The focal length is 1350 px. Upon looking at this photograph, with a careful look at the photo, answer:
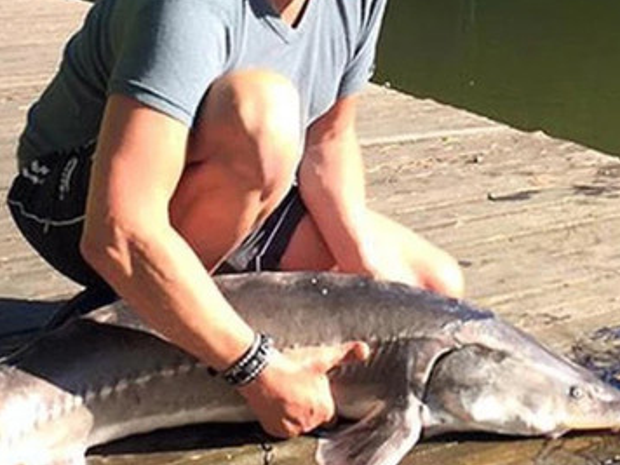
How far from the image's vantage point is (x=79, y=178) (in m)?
3.00

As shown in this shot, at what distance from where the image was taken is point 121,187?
2523mm

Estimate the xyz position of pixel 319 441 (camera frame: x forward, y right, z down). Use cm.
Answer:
(294, 2, 45)

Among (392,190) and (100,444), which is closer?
(100,444)

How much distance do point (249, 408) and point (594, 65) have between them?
45.5 feet

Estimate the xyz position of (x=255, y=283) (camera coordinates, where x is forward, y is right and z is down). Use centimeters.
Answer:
(303, -12, 11)

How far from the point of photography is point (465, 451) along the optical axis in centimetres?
295

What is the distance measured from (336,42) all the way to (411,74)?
12.8m

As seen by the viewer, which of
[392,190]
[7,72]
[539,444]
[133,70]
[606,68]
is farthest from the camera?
[606,68]

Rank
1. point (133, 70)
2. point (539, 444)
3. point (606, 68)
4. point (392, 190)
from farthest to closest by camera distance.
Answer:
point (606, 68)
point (392, 190)
point (539, 444)
point (133, 70)

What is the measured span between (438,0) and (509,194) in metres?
20.3

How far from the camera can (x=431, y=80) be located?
1524 cm

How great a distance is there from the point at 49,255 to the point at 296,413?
2.62 ft

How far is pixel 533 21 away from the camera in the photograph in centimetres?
2101

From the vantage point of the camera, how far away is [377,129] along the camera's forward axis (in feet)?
21.4

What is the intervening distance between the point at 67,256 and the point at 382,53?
14799mm

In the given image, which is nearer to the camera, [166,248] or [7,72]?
[166,248]

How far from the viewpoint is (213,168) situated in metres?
2.78

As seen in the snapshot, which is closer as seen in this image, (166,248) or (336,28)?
(166,248)

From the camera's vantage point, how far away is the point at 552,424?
298cm

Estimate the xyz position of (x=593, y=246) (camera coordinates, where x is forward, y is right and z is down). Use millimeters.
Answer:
(4439, 927, 46)

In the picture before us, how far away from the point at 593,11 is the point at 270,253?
775 inches

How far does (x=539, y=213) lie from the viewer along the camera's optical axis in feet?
16.0
